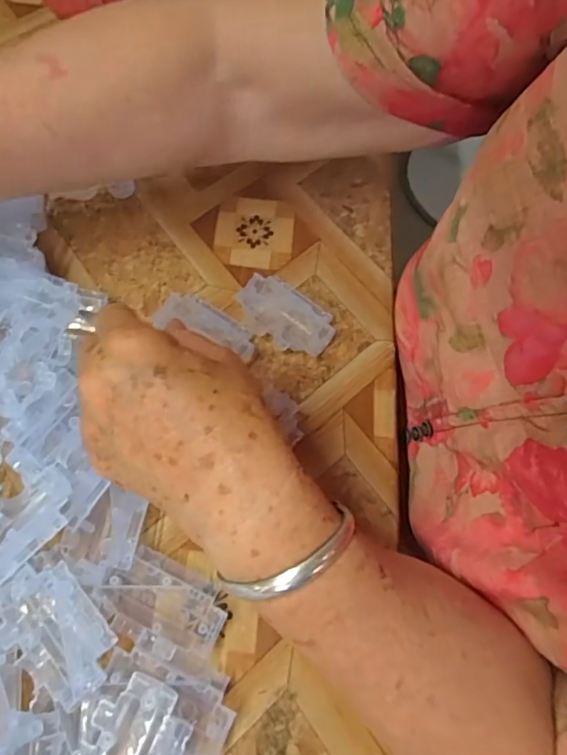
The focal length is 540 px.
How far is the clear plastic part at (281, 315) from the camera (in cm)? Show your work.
Endpoints: (242, 289), (326, 347)
Physical size ≈ 7.0 cm
Size in the image = √((326 − 242)² + (347 − 289)²) = 102 px
Depth = focal length × physical size / size in the image = 540 × 7.0 / 102 = 37.1 cm
